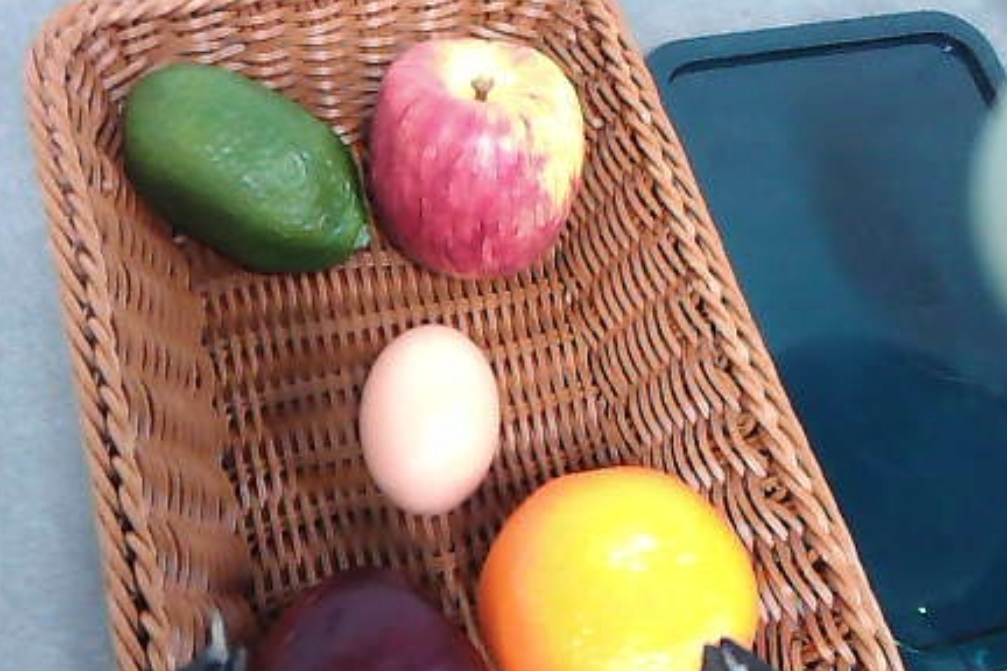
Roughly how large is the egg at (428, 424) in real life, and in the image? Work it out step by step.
Actual size ≈ 5.9 cm
Opposite edges: (428, 325), (428, 513)
Size in the image = 513 - 325 = 188 px
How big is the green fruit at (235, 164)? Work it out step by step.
Actual size ≈ 8.4 cm
Opposite edges: (127, 103), (366, 239)
Size in the image = √((366 - 127)² + (239 - 103)²) = 275 px
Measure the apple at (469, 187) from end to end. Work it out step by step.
Actual size ≈ 7.4 cm
Opposite edges: (457, 273), (492, 42)
Size in the image = √((492 - 457)² + (273 - 42)²) = 234 px
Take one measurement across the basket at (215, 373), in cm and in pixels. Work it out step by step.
Actual size ≈ 19.8 cm
Opposite edges: (85, 436), (757, 329)
Size in the image = √((757 - 85)² + (436 - 329)²) = 680 px
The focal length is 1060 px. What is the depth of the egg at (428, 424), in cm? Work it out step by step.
Distance from the camera = focal length × actual size / size in the image = 1060 × 5.9 / 188 = 33.3 cm
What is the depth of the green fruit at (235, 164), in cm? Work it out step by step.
Distance from the camera = focal length × actual size / size in the image = 1060 × 8.4 / 275 = 32.4 cm
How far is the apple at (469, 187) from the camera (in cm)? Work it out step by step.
Distance from the camera = focal length × actual size / size in the image = 1060 × 7.4 / 234 = 33.5 cm
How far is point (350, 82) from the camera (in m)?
0.384
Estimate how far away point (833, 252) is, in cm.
41.6
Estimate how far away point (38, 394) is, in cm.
35.3
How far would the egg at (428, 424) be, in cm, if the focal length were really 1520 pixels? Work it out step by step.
Distance from the camera = focal length × actual size / size in the image = 1520 × 5.9 / 188 = 47.7 cm
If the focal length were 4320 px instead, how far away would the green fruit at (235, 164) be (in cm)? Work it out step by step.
Distance from the camera = focal length × actual size / size in the image = 4320 × 8.4 / 275 = 132.0 cm
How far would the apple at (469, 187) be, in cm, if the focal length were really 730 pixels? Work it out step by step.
Distance from the camera = focal length × actual size / size in the image = 730 × 7.4 / 234 = 23.1 cm
